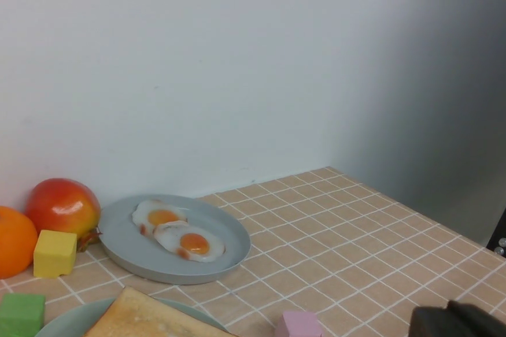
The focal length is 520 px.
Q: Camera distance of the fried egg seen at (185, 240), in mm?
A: Around 658 mm.
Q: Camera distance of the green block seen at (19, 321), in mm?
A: Around 451 mm.
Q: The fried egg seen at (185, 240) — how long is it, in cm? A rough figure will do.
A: 9 cm, roughly.
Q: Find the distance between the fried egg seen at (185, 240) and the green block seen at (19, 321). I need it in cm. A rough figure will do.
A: ~25 cm
